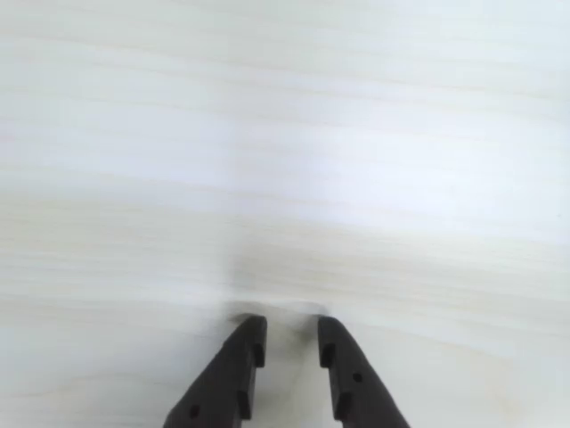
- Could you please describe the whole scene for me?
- A light, whitish surface with faint wood grain fills the view, and no loose objects are resting on it. The dark fingers of a gripper come in from the bottom of the image, with soft shadows near their tips.
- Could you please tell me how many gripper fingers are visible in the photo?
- Two gripper fingers are visible.
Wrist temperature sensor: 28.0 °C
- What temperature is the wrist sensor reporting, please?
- The wrist sensor is reporting 28.0 °C.
- I want to know how far the worktop at pixel (285, 134) is from the camera.
- 12.0cm
- What is the depth value of point (312, 78)?
- 12.0cm
- Length of the straight line joining point (136, 365) and the worktop at pixel (285, 134)?
- 10.8cm
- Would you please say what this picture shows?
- The picture shows a pale, wood-grained surface with the dark fingers of a gripper reaching in from the bottom edge.
